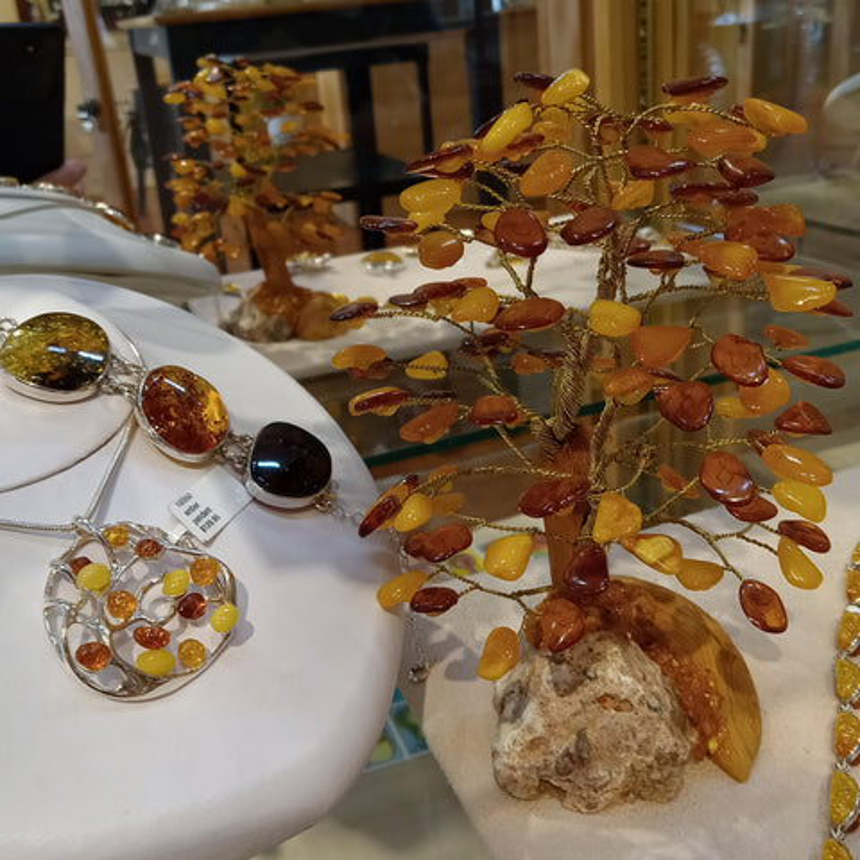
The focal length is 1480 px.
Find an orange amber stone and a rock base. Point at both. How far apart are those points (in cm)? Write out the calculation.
Orange amber stone: at (529, 314), depth ≈ 37.2 cm
Rock base: at (590, 726), depth ≈ 42.3 cm
Offset in the image plane ≈ 11.6 cm
Depth offset = 42.3 − 37.2 = 5.1 cm
Straight-line distance = √(offset in the image plane² + depth offset²) = √(11.6² + 5.1²) = 12.7 cm
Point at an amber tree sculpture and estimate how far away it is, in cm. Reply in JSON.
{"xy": [613, 350], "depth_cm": 42.4}
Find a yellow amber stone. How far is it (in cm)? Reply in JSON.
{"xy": [726, 258], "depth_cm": 36.2}
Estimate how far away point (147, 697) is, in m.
0.409
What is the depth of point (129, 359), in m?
0.468
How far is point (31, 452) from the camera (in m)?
0.440
